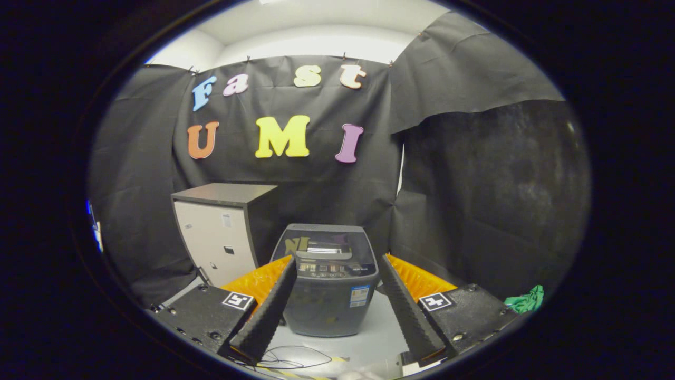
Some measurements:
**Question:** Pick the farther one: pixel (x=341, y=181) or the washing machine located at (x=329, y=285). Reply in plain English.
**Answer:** Pixel (x=341, y=181).

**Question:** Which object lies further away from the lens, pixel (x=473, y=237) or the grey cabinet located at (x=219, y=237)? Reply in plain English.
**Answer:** Pixel (x=473, y=237) is further.

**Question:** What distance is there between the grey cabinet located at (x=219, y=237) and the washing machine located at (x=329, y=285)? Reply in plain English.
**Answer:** I get 43 cm.

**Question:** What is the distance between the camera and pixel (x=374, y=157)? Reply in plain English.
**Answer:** I'd estimate 111 cm.

